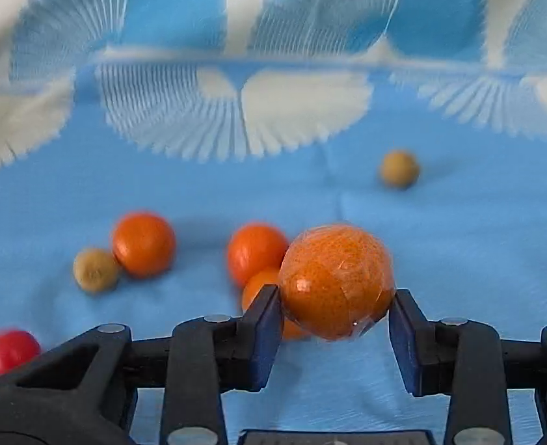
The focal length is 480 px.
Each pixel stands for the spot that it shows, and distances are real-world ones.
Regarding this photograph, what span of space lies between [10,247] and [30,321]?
0.08 meters

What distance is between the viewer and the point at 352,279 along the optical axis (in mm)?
128

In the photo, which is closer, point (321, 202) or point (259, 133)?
point (321, 202)

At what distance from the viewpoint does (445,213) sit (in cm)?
30.5

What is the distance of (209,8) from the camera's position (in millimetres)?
439

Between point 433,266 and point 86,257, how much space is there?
0.20 meters

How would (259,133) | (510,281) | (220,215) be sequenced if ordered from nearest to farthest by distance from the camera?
1. (510,281)
2. (220,215)
3. (259,133)

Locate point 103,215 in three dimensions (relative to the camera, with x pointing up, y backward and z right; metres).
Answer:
(0.004, -0.329, -0.120)

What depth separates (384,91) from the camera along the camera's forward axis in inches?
18.05

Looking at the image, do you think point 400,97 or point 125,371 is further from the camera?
point 400,97

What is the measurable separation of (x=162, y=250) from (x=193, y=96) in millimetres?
232

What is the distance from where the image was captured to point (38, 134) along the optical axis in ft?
1.42

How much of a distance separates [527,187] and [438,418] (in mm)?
209

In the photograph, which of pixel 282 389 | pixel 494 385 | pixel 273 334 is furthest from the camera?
pixel 282 389

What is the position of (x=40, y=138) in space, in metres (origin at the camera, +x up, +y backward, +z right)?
(0.076, -0.427, -0.227)

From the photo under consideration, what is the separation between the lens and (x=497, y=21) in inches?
19.14

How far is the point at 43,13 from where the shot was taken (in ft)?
1.50

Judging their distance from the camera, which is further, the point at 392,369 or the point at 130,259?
the point at 130,259

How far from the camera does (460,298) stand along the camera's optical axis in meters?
0.24

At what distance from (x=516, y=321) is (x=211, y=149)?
0.873ft

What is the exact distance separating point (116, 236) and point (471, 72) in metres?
0.42

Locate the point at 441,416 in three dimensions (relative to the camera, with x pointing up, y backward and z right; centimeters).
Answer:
(-8.5, -18.8, 6.9)

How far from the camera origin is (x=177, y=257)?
29.0cm
